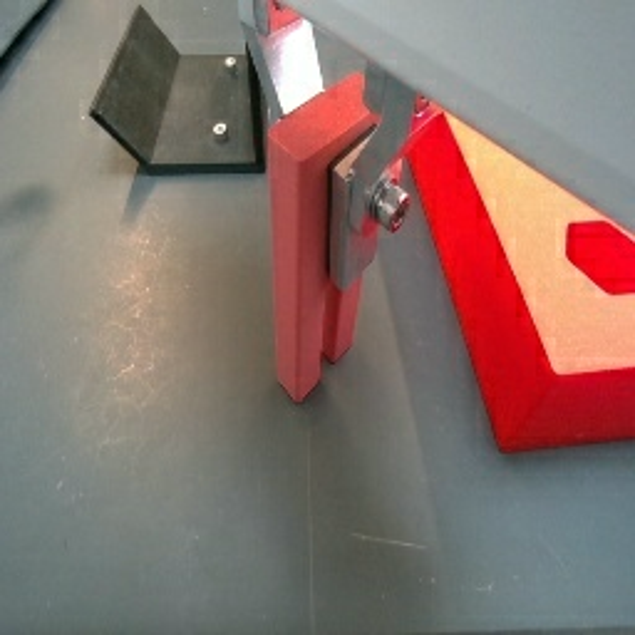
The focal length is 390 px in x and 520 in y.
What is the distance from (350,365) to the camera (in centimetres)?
19.3

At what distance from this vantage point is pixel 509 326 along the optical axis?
160mm

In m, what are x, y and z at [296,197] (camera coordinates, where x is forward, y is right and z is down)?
(0.125, -0.004, -0.029)

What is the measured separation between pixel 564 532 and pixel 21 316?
27.0 centimetres

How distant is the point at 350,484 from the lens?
16.4 cm

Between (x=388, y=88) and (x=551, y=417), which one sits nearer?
(x=388, y=88)

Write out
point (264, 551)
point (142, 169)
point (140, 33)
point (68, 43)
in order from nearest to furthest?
point (264, 551), point (142, 169), point (140, 33), point (68, 43)

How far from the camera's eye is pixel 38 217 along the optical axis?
0.241 metres

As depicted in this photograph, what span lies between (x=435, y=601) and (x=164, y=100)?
29.7 centimetres

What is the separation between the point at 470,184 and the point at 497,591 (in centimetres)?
13.4

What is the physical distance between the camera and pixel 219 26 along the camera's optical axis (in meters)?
0.375

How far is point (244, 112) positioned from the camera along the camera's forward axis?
0.289m

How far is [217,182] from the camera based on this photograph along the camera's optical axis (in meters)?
0.260

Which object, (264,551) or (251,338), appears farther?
(251,338)

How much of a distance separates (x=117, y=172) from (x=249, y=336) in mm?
145

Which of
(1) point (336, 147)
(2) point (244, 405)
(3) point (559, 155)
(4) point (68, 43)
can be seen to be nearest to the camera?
(3) point (559, 155)

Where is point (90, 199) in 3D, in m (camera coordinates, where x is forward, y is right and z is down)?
(0.250, -0.143, -0.058)

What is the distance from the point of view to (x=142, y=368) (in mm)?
190

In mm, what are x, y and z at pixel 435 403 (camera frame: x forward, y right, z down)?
(183, 59, 31)

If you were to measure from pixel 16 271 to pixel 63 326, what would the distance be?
48 millimetres

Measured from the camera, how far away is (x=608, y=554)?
152mm

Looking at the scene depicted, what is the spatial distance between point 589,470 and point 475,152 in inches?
4.81
